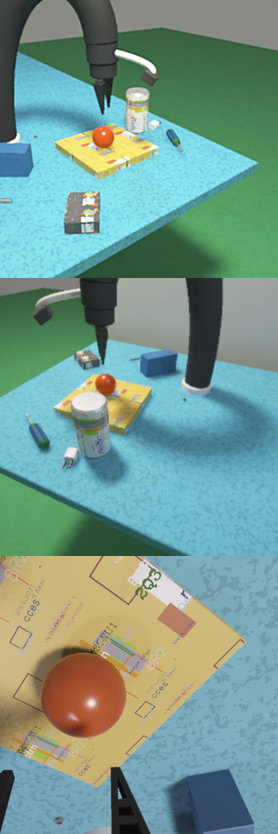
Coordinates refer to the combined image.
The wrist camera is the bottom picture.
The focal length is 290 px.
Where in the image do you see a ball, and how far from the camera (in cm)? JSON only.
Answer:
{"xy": [83, 695], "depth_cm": 16.4}

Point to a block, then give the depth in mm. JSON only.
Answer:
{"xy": [219, 816], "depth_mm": 282}

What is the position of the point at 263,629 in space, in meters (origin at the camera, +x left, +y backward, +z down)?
(-0.097, -0.234, -0.052)

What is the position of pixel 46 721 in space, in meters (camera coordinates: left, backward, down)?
(0.078, -0.237, 0.023)

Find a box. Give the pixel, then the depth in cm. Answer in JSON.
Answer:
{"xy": [46, 616], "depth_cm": 18.7}

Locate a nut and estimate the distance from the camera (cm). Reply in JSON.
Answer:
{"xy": [59, 820], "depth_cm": 34.3}

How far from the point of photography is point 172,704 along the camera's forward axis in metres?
0.239

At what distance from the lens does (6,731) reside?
9.40 inches

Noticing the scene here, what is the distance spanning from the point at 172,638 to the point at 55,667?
0.085 meters

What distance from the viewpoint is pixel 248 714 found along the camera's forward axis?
0.928ft

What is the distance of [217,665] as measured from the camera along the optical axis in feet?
0.729

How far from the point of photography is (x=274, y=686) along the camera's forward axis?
266 mm

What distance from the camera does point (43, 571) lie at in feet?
0.563

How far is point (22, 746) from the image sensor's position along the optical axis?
0.250m

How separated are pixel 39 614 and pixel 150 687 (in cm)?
9.8

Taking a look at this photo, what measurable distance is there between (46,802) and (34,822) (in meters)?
0.043

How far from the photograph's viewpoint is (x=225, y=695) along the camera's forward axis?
0.267 meters
